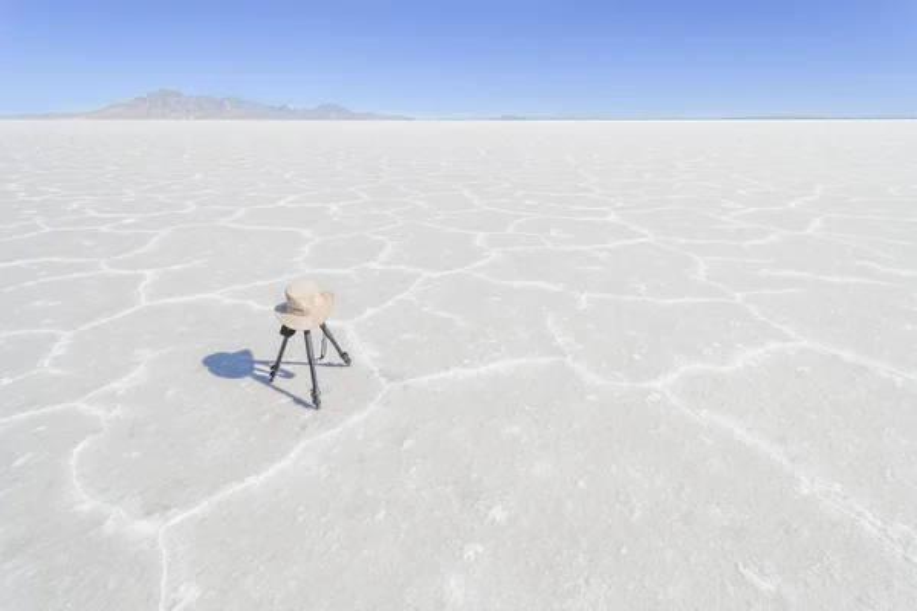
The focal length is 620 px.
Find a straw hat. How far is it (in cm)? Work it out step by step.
Location: (304, 306)
Edge pixels: (275, 315), (333, 297)
Apparent size = sqrt((333 - 275)^2 + (315 - 297)^2) = 61 px
Real size ≈ 33.3 cm
Distance from the camera = focal length * real size / apparent size = 620 * 33.3 / 61 = 338.5 cm
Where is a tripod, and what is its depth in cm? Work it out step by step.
Location: (311, 356)
Edge pixels: (286, 326), (320, 408)
Apparent size = sqrt((320 - 286)^2 + (408 - 326)^2) = 89 px
Real size ≈ 50.8 cm
Distance from the camera = focal length * real size / apparent size = 620 * 50.8 / 89 = 353.9 cm
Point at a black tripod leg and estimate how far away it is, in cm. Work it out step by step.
Location: (314, 373)
Edge pixels: (307, 332), (318, 408)
Apparent size = sqrt((318 - 307)^2 + (408 - 332)^2) = 77 px
Real size ≈ 45.8 cm
Distance from the camera = focal length * real size / apparent size = 620 * 45.8 / 77 = 368.8 cm
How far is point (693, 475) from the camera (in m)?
3.139
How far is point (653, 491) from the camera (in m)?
3.051
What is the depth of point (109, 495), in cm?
305.3
